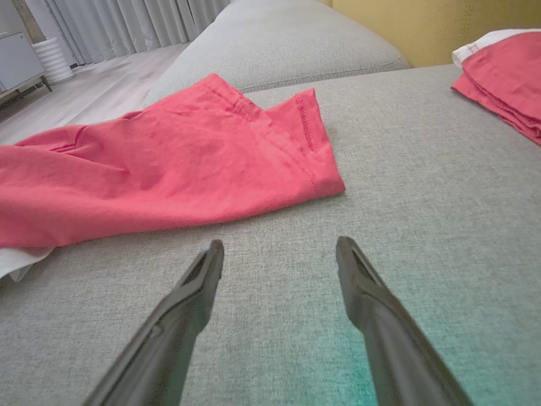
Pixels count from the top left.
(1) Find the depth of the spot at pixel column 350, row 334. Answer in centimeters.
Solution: Approx. 11.2 centimeters.
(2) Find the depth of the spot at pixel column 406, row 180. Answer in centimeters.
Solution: Approx. 17.1 centimeters.
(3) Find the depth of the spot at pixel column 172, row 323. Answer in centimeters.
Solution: Approx. 7.0 centimeters.
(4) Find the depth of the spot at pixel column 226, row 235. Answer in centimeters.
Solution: Approx. 15.9 centimeters.
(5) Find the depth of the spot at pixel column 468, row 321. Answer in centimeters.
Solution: Approx. 10.8 centimeters.
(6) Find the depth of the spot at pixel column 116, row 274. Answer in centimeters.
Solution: Approx. 15.3 centimeters.
